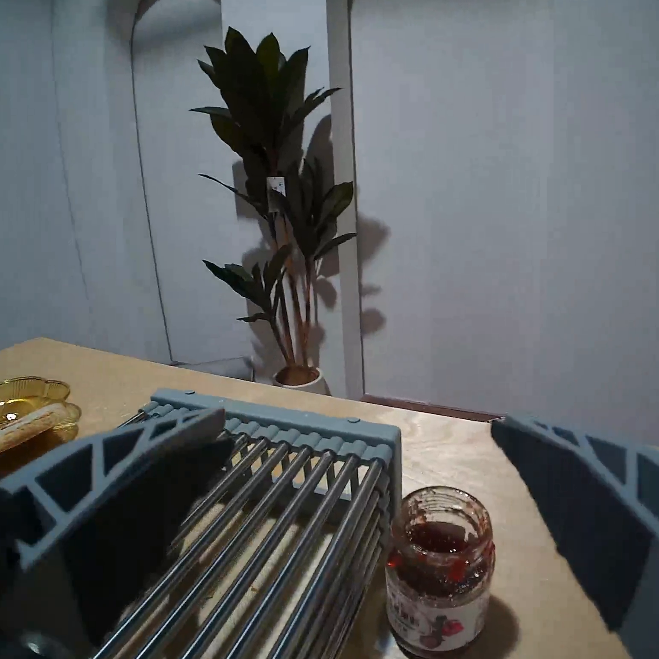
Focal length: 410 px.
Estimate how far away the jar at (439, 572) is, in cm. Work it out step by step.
Physical span ≈ 5.1 cm
Edges: (386, 565), (491, 579)
Span in the image = √((491 - 386)² + (579 - 565)²) = 106 px
Depth = focal length × physical span / span in the image = 410 × 5.1 / 106 = 19.7 cm
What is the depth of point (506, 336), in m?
1.68
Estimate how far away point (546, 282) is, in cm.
138.3
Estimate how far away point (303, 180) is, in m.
1.56
